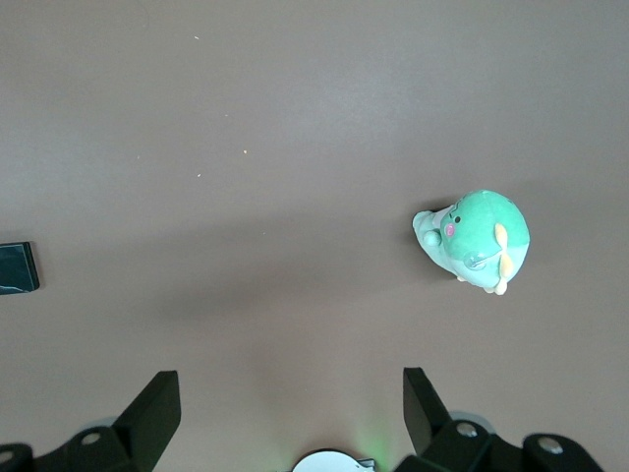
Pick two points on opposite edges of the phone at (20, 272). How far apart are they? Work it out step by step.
Physical span ≈ 8.6 cm
Edge pixels: (20, 242), (20, 292)
Span in the image = 292 - 242 = 50 px
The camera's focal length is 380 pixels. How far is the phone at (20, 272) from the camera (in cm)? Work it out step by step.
Depth = focal length · physical span / span in the image = 380 · 8.6 / 50 = 65.4 cm
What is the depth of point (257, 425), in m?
0.706
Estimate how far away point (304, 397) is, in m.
0.693
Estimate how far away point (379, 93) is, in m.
0.579
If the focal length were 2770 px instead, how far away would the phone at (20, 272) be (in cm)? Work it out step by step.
Depth = focal length · physical span / span in the image = 2770 · 8.6 / 50 = 476.4 cm
